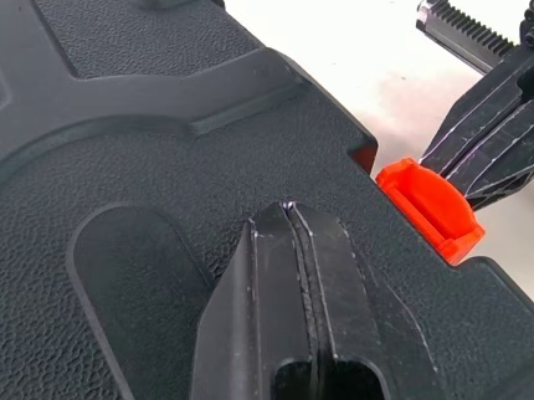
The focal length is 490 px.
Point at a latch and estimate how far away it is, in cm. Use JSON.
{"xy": [429, 208], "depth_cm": 12.0}
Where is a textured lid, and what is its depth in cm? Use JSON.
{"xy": [35, 268], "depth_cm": 9.8}
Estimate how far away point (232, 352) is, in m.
0.060
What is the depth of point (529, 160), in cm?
13.7
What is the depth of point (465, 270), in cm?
11.0
